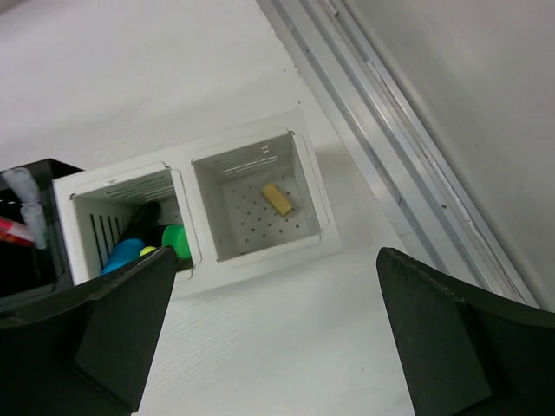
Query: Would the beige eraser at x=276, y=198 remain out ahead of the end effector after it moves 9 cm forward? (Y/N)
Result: Y
